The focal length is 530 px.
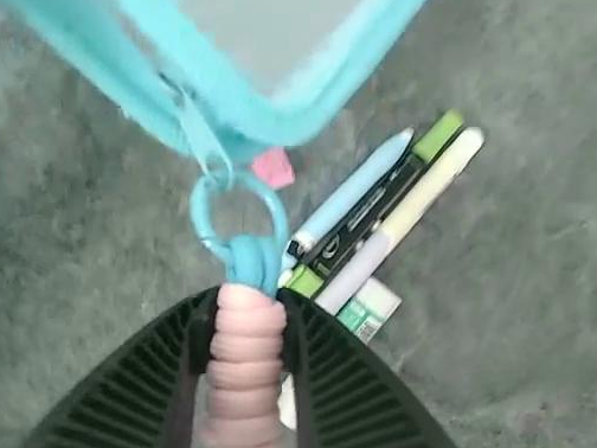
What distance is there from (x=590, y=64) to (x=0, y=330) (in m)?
0.308

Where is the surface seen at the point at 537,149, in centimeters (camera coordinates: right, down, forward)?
(11.5, -3.6, 26.3)

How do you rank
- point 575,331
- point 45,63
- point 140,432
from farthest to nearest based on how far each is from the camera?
1. point 575,331
2. point 45,63
3. point 140,432

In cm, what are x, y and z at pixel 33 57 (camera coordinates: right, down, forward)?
(-11.7, -7.4, 23.3)

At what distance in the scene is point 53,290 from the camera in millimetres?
250

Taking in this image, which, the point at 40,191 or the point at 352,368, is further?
the point at 40,191

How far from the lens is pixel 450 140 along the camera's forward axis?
0.253 m

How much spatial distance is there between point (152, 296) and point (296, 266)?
71 mm

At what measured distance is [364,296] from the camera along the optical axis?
0.254m

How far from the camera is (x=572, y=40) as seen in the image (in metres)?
0.258

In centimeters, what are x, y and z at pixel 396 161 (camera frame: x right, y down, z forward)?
(4.5, -2.9, 25.0)

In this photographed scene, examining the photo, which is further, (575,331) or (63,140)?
(575,331)

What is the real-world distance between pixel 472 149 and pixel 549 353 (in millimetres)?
114

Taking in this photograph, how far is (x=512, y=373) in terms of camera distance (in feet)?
0.912

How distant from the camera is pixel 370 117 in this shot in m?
0.252

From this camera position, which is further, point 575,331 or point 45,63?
point 575,331

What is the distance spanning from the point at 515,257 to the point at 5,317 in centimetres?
24.9

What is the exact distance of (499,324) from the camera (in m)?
0.273

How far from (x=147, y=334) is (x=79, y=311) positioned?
164mm

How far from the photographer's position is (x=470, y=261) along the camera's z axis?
0.267m

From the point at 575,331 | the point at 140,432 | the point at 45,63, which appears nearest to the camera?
the point at 140,432

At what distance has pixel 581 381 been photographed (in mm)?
283

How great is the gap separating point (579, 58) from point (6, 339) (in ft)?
0.997
